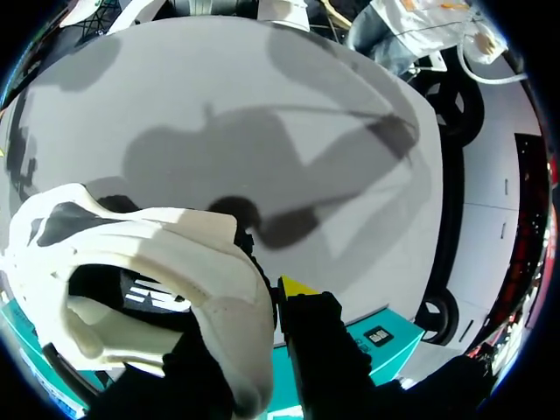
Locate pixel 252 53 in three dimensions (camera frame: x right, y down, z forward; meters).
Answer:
(-0.034, -0.246, 0.214)

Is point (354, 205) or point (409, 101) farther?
point (409, 101)

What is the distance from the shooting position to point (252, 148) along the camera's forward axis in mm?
234

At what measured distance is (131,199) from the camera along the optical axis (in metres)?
0.191

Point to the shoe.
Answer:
[174,290]

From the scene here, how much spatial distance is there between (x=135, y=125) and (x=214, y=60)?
0.149 m

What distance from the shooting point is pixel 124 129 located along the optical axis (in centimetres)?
17.5

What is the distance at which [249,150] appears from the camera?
0.233 metres

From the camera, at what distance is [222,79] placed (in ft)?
0.685

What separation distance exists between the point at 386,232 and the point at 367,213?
79 mm

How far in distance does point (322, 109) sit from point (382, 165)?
162mm

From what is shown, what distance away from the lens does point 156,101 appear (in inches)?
7.26

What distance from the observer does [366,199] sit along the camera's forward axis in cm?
30.2

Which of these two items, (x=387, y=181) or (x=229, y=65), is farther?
(x=387, y=181)

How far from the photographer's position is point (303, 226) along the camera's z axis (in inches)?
10.55

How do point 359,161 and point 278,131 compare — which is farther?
point 359,161

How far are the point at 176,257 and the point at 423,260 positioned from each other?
623 millimetres

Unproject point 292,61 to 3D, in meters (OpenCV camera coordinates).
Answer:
(0.031, -0.246, 0.235)
